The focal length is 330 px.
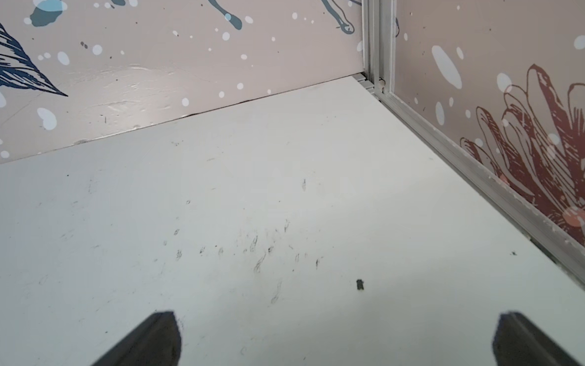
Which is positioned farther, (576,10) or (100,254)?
(100,254)

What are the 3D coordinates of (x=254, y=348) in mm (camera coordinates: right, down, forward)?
(-21, 93, 224)

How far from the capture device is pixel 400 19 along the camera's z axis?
445mm

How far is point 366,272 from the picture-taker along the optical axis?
0.25 meters

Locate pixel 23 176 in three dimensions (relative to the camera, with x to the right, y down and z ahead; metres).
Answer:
(-0.290, -0.011, 0.405)

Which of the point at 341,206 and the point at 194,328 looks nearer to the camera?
the point at 194,328

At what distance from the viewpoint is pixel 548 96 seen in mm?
263

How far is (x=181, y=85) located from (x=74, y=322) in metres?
0.32

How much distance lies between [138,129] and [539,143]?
1.510 feet

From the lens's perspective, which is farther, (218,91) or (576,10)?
(218,91)

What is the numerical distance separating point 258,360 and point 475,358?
5.04 inches

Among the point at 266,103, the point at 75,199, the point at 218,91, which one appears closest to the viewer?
the point at 75,199

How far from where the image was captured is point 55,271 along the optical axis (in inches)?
11.70

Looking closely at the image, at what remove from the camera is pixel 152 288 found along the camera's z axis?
0.27 metres

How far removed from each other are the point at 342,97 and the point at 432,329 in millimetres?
302

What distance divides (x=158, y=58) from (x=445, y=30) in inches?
14.90

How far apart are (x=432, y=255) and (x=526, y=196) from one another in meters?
0.16

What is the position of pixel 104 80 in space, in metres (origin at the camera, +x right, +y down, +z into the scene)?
(-0.245, -0.129, 0.463)

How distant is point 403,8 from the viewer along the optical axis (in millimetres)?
430

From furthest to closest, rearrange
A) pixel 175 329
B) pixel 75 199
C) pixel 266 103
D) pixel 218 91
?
pixel 218 91 → pixel 266 103 → pixel 75 199 → pixel 175 329

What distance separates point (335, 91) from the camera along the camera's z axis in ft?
1.50

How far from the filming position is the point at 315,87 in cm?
47.3

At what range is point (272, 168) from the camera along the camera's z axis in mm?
351
